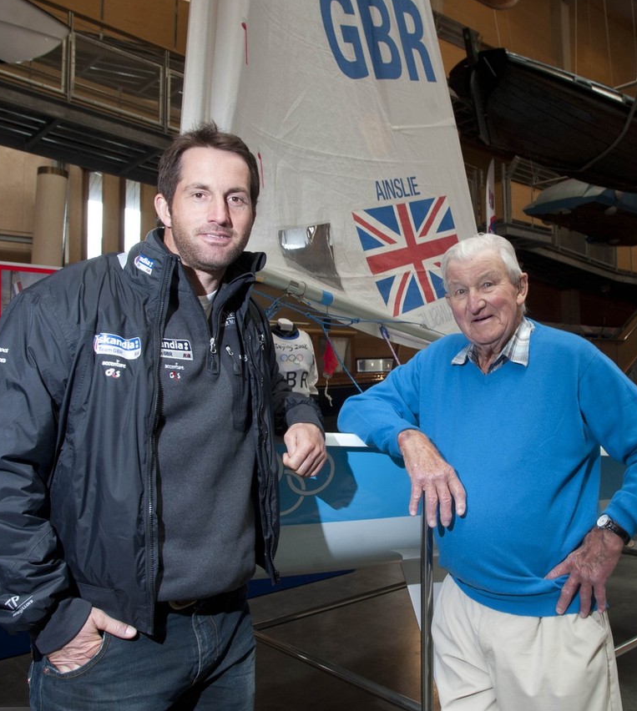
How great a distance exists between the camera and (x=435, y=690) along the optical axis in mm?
2374

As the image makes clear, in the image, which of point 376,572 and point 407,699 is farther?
point 376,572

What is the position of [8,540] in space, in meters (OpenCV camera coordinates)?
(-0.39, 0.23, 0.85)

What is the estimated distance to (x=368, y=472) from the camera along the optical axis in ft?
5.34

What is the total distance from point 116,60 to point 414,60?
4.45m

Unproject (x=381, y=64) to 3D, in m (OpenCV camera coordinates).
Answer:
(0.29, -1.31, 3.02)

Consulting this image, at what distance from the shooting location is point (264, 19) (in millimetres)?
2483

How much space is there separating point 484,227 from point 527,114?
3799 mm

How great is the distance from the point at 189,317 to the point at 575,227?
418 inches

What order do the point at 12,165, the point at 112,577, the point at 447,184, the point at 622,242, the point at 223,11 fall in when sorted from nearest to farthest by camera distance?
the point at 112,577, the point at 223,11, the point at 447,184, the point at 12,165, the point at 622,242

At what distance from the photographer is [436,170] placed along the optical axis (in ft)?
10.5

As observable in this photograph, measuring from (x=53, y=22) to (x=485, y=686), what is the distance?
359 cm

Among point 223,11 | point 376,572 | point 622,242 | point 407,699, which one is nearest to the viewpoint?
point 407,699

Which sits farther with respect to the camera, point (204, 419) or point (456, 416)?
point (456, 416)

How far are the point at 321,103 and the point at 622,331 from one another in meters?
9.67

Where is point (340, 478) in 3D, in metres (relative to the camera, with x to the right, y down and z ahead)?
(0.05, 0.29, 1.59)

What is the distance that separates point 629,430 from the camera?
119 centimetres

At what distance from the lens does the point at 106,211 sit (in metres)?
9.32

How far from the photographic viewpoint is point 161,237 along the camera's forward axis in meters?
1.13

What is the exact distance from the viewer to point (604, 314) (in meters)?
14.7

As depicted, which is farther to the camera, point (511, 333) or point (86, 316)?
point (511, 333)

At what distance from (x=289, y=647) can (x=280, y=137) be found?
71.5 inches

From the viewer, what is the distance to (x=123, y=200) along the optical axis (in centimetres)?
956
